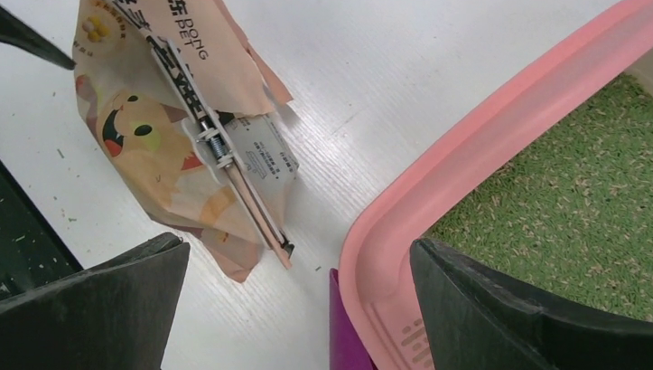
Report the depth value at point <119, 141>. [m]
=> From the viewpoint of this photo, point <119, 141> is 0.263m away.
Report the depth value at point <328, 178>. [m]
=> From the viewpoint of this photo, point <328, 178> is 0.370m away.
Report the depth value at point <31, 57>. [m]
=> From the viewpoint of this photo, point <31, 57> is 0.388m away.
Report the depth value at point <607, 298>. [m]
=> From the viewpoint of this photo, point <607, 298> is 0.349m away.
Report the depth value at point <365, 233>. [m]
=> From the viewpoint of this photo, point <365, 233> is 0.280m away.
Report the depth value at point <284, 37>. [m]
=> From the viewpoint of this photo, point <284, 37> is 0.387m away.
